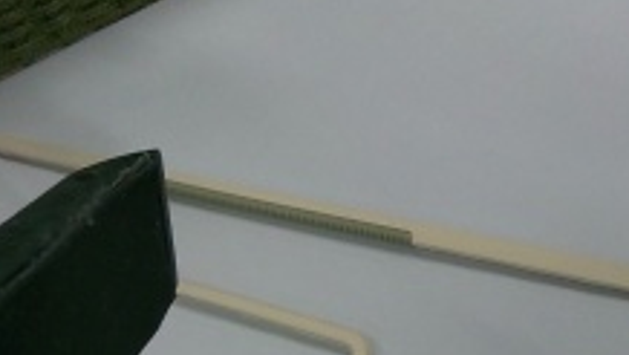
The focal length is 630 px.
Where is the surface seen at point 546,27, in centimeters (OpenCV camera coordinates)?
(14.4, -9.3, 36.7)

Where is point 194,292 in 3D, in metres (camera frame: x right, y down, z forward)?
(-0.048, 0.048, 0.278)

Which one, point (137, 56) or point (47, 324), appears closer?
point (47, 324)

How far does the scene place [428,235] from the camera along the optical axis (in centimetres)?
26.9

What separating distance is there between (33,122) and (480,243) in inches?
11.08

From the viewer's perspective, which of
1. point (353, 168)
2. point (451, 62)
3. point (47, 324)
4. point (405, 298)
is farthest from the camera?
point (451, 62)

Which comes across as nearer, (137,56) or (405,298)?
(405,298)

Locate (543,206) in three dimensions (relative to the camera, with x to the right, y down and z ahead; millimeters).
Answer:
(102, 13, 268)

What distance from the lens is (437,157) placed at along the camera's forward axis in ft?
1.002

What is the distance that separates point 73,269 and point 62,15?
1.383 feet

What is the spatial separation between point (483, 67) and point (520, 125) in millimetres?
56

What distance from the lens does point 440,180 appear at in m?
0.293

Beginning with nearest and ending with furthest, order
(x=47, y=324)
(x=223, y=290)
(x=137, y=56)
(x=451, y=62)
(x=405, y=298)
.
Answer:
(x=47, y=324) → (x=405, y=298) → (x=223, y=290) → (x=451, y=62) → (x=137, y=56)

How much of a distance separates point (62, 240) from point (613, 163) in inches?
10.34

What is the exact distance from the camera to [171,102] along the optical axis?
1.274 ft

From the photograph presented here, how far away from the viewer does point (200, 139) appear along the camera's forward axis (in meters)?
0.356

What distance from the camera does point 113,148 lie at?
36.6 cm

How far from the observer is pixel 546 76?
1.088ft

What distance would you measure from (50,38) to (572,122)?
0.349 m

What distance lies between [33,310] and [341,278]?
203mm

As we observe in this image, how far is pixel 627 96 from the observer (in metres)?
0.306

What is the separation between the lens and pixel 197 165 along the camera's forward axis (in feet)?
1.117

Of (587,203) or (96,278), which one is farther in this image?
(587,203)
